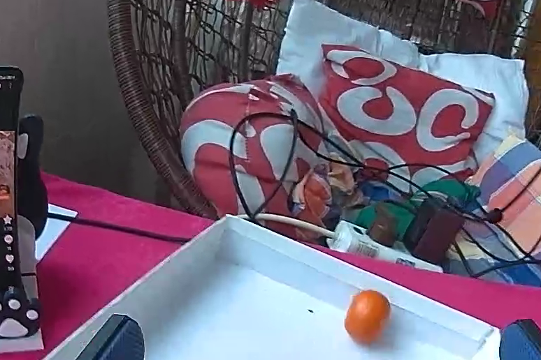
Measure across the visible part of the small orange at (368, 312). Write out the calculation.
Physical span ≈ 4.2 cm
Endpoints: (355, 341), (378, 292)
Span in the image = √((378 - 355)² + (341 - 292)²) = 54 px
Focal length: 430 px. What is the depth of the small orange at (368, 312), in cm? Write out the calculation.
Distance from the camera = focal length × physical span / span in the image = 430 × 4.2 / 54 = 33.4 cm
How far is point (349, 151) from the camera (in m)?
0.762
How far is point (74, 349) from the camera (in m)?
0.205
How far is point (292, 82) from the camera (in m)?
0.761
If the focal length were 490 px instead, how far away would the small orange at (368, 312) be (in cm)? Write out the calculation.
Distance from the camera = focal length × physical span / span in the image = 490 × 4.2 / 54 = 38.1 cm
